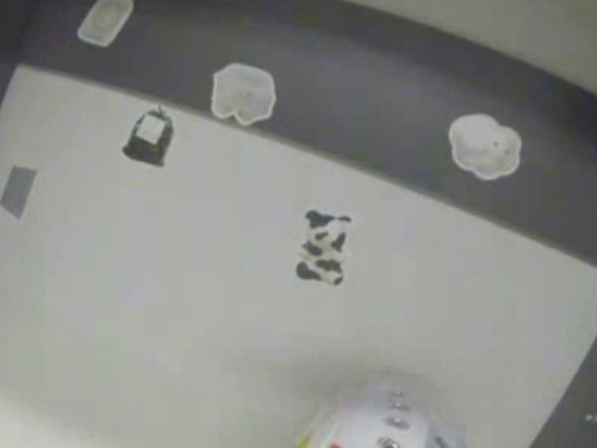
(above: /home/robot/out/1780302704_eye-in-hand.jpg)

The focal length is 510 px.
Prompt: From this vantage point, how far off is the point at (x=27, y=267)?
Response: 36.6 cm.

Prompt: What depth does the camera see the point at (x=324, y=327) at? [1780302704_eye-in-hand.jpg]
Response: 32.5 cm.

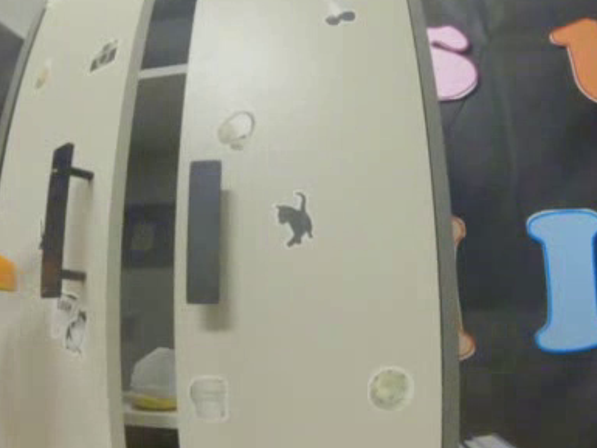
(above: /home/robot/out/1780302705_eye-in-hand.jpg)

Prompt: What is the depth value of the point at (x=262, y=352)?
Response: 45.5 cm.

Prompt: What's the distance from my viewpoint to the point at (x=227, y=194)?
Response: 50.0 cm.

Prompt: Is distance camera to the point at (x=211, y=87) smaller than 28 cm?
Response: No.

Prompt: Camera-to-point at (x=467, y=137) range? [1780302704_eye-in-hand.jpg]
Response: 30.3 cm.

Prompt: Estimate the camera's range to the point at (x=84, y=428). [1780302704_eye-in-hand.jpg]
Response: 25.0 cm.

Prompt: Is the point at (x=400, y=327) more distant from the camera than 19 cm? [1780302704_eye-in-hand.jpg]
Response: Yes.

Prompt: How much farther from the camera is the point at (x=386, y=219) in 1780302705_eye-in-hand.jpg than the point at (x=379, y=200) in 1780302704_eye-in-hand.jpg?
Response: 15.8 cm.

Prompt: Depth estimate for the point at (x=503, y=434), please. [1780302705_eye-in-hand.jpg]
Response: 83.6 cm.

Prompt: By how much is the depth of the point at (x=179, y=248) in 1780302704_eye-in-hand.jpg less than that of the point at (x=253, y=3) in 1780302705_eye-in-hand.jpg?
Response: 23.2 cm.

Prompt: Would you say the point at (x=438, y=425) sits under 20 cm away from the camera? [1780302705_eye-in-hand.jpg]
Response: No.

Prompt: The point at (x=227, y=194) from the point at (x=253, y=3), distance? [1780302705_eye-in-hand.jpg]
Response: 29.4 cm.

